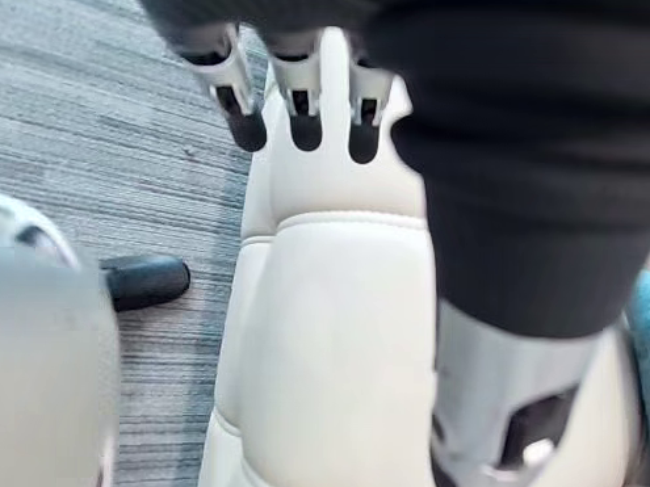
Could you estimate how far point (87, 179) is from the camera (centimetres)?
56.8
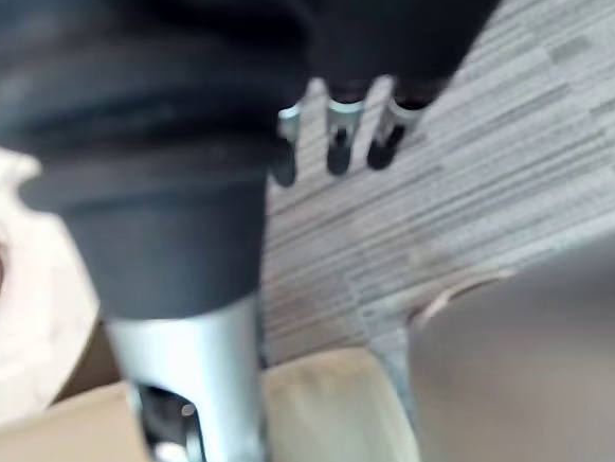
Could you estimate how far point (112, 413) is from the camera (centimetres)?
14.6
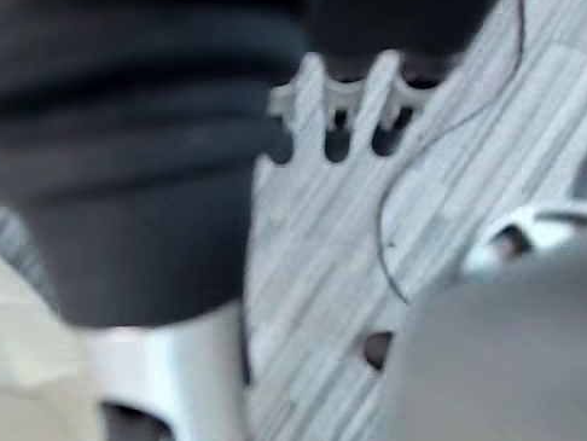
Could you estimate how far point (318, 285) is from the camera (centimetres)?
61.3
